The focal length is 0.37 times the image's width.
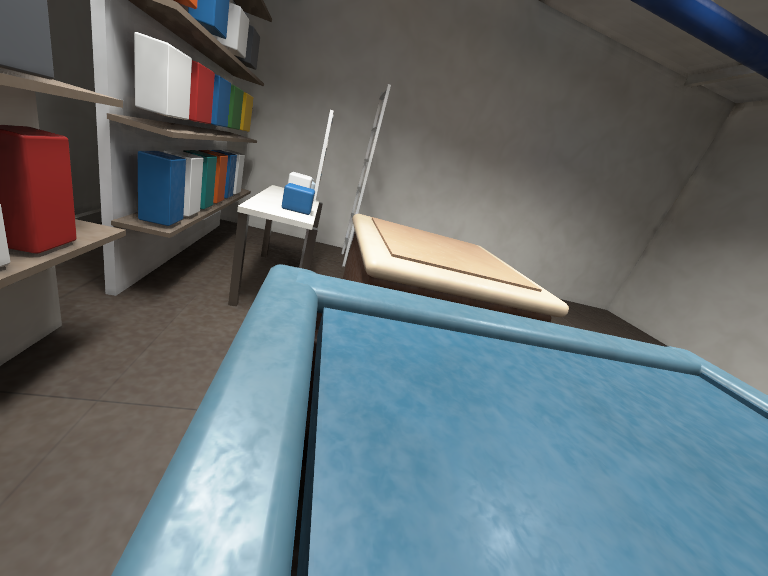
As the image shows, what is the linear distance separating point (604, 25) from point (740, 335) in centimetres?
438.0

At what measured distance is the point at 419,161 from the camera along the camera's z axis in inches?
169.28

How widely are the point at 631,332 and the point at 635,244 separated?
63.31 inches

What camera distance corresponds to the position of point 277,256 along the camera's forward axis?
3.570m

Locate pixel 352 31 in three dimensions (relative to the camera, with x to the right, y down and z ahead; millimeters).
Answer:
(-369, -3002, 3596)

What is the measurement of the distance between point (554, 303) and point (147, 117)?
2998mm

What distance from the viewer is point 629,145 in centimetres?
465.3

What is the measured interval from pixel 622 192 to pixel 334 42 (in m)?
4.820

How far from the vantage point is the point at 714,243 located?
4.540 m

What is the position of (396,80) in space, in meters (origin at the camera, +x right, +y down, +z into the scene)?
(0.157, -2.608, 3.862)

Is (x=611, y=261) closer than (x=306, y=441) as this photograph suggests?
No

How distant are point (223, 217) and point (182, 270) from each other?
1.832 m

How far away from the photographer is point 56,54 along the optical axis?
2381 millimetres

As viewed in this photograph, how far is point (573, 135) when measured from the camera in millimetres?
4468

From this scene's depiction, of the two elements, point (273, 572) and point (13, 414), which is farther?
point (13, 414)

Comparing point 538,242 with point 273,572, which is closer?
point 273,572

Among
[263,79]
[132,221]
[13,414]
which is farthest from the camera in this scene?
[263,79]

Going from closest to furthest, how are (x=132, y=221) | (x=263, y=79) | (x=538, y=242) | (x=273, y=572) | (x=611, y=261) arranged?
(x=273, y=572) → (x=132, y=221) → (x=263, y=79) → (x=538, y=242) → (x=611, y=261)

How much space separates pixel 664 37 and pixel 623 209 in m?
2.284

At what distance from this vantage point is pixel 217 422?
0.460m

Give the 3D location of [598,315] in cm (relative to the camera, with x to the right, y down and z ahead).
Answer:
(373.1, 47.8, 534.5)

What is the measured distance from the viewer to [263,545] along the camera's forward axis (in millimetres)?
341

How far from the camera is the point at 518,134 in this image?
4.348 m
